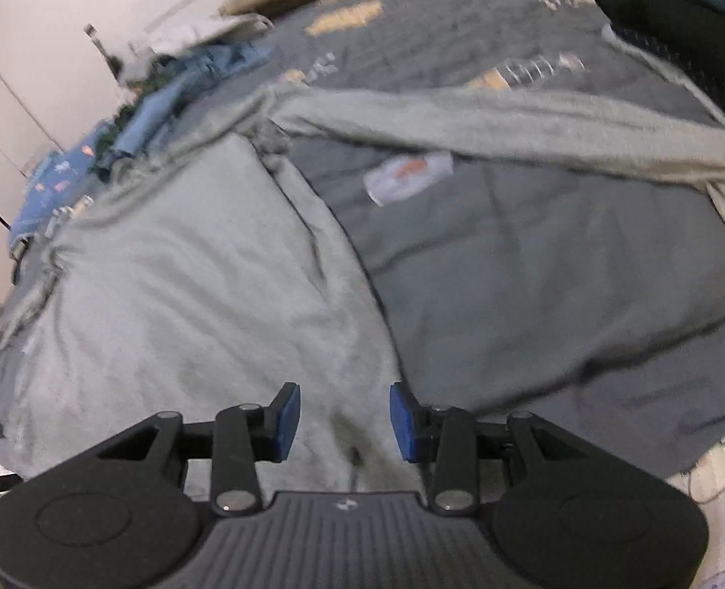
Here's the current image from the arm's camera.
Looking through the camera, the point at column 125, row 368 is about 0.24 meters away.
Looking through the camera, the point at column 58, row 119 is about 1.65 meters away.
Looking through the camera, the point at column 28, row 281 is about 0.56 meters away.
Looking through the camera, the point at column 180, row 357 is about 0.22 meters away.
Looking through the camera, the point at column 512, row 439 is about 0.08 meters away.
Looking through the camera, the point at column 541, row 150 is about 0.20 meters away.
